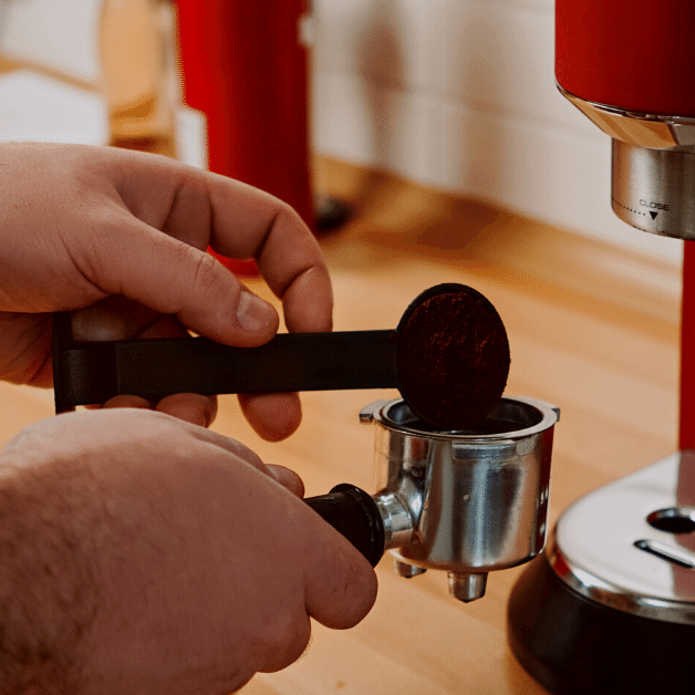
* **estimated depth of the black dosing tool:** 65.6 centimeters
* **point <227, 221> compared to point <111, 525>, nearer:** point <111, 525>
* **point <597, 99> z distance from camera:** 64.9 centimeters
* **point <597, 99> / the black dosing tool located at <403, 359> distance:** 10.2 centimeters
* **depth at point <50, 249>:** 71.7 centimeters
* **Euclidean point <50, 249>–point <227, 221>:** 8.4 centimeters
